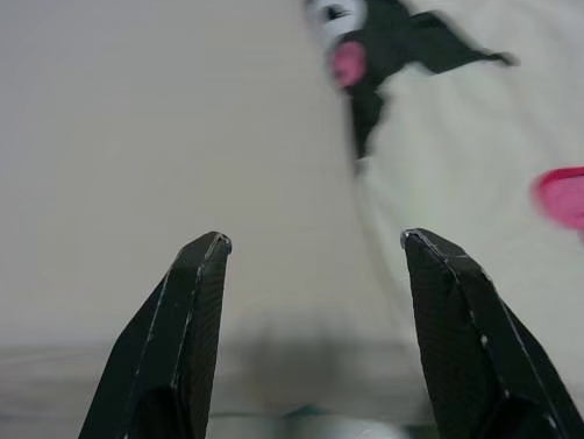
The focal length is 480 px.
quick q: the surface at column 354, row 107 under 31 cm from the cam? Nope
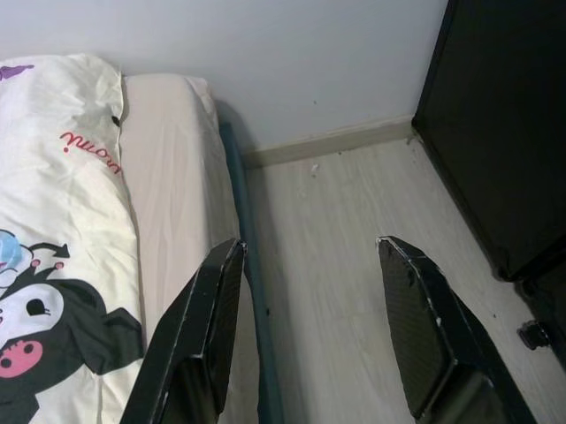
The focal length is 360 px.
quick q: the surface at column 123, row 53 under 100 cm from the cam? Yep
